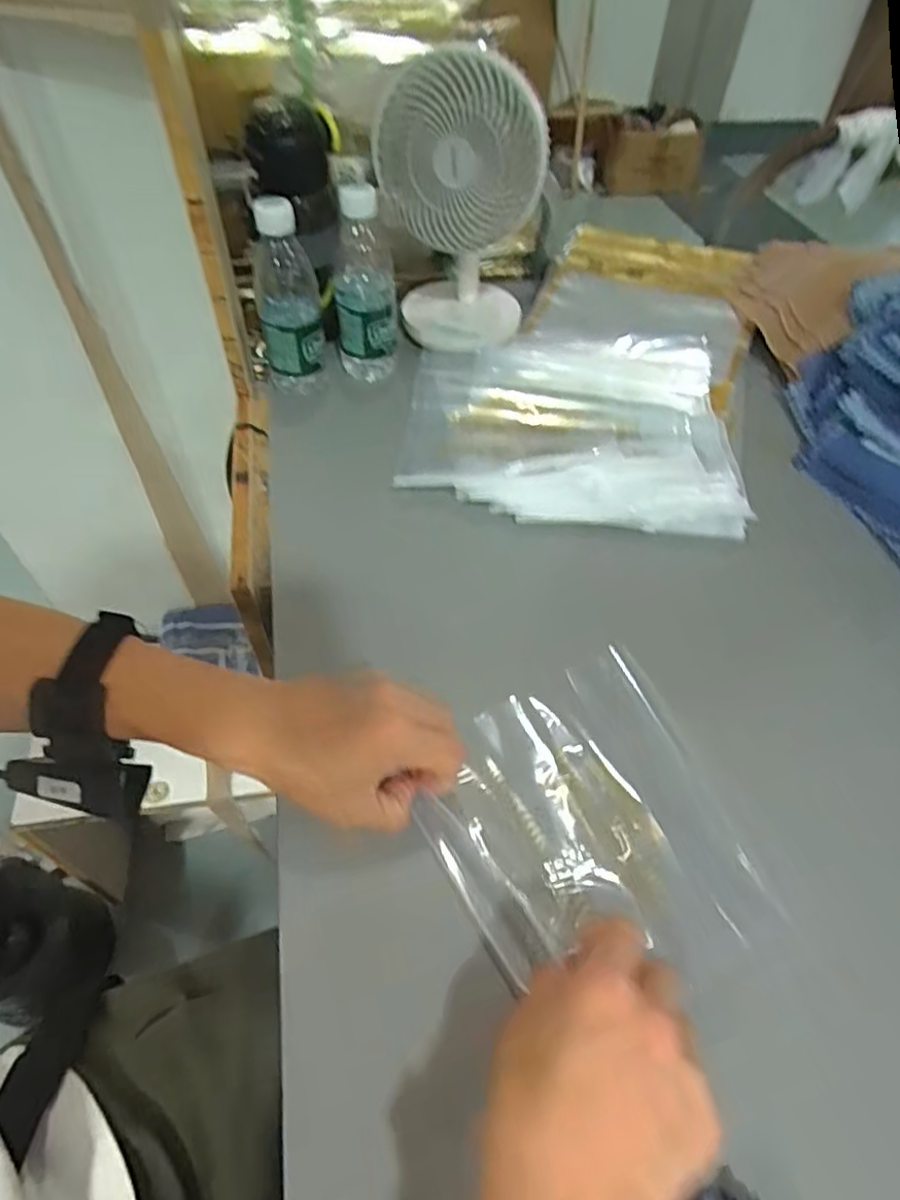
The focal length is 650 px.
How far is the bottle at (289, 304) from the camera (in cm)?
62.1
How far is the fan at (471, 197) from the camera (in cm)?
64.8
